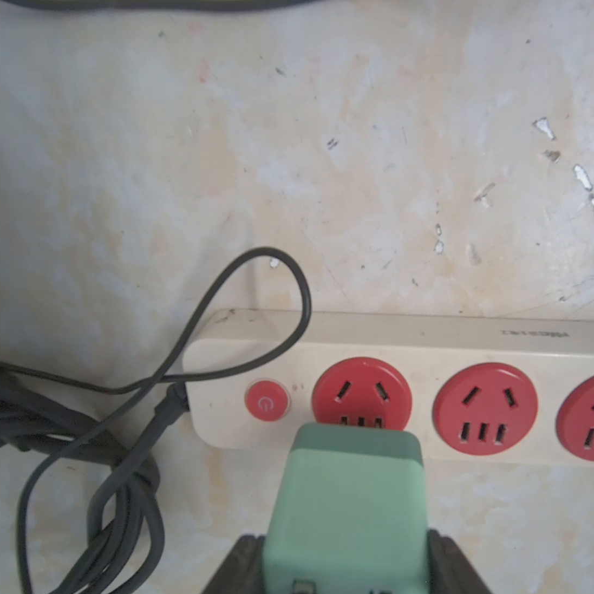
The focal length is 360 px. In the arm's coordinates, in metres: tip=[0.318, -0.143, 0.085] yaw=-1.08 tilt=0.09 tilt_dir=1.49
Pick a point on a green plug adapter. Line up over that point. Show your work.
Green plug adapter: at (347, 517)
Going straight down, the gripper lands at: (333, 544)
Offset right in the image ≈ 0.003 m
Offset up in the image ≈ 0.011 m
Image right, in the arm's axes = (cos(yaw), sin(yaw)) = (cos(-1.08), sin(-1.08)) = (0.471, -0.882)
Image up, in the arm's axes = (-sin(yaw), cos(yaw)) = (0.882, 0.471)
Move = offset right × image right + offset up × image up = 0.003 × (0.471, -0.882) + 0.011 × (0.882, 0.471) = (0.011, 0.003) m
New position = tip + move = (0.318, -0.143) + (0.011, 0.003) = (0.329, -0.140) m
Length of the move = √(0.011² + 0.003²) = 0.011 m
Lined up before the move (within 0.02 m)? 0.011 < 0.02, so yes
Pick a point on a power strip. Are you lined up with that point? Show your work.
Power strip: at (589, 346)
Going straight down, the gripper lands at: (333, 544)
Offset right in the image ≈ 0.088 m
Offset up in the image ≈ 0.029 m
Image right, in the arm's axes = (cos(yaw), sin(yaw)) = (cos(-1.08), sin(-1.08)) = (0.471, -0.882)
Image up, in the arm's axes = (-sin(yaw), cos(yaw)) = (0.882, 0.471)
Move = offset right × image right + offset up × image up = 0.088 × (0.471, -0.882) + 0.029 × (0.882, 0.471) = (0.067, -0.064) m
New position = tip + move = (0.318, -0.143) + (0.067, -0.064) = (0.385, -0.207) m
Length of the move = √(0.067² + (-0.064)²) = 0.093 m
Lined up (within 0.02 m)? 0.093 ≥ 0.02, so no
